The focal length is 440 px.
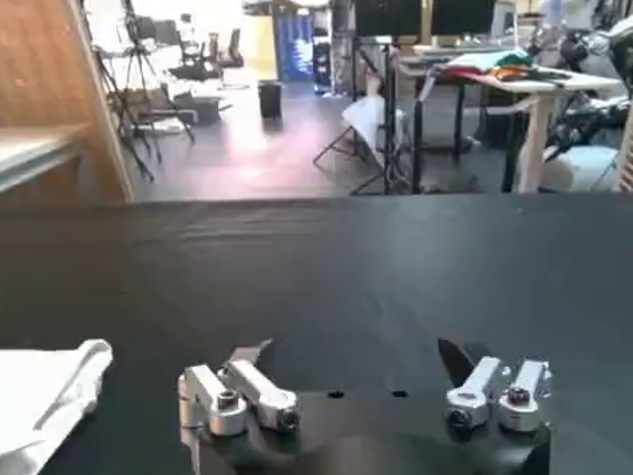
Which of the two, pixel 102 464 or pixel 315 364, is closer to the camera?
pixel 102 464

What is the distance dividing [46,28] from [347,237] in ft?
4.046

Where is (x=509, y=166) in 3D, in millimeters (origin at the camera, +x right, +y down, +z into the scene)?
(1050, -385, 2323)

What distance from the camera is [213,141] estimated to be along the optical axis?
4.440 meters

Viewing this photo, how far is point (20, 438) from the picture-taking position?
0.839 ft

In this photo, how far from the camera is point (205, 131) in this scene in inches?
190.02

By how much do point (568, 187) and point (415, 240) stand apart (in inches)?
102.76

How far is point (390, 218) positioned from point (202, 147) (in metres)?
3.927

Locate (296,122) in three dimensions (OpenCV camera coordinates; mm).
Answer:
(-221, -1308, 5013)

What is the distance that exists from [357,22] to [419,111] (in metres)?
0.543

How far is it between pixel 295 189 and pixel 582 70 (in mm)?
1846

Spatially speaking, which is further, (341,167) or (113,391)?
(341,167)

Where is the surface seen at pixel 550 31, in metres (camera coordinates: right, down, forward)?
(1.459, -1.281, 2.638)

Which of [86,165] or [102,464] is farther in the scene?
[86,165]

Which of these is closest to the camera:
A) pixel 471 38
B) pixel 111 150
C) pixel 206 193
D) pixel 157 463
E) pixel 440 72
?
pixel 157 463

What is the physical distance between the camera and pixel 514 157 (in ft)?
7.521

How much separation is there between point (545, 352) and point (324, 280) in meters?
0.196

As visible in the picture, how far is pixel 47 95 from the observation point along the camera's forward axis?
1.321 meters

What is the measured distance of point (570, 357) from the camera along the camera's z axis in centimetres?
29.8

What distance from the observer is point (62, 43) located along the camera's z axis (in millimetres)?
1253

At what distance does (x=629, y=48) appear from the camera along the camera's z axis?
214.4cm

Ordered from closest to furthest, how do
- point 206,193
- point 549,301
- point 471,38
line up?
1. point 549,301
2. point 206,193
3. point 471,38

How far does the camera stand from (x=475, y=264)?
417 mm
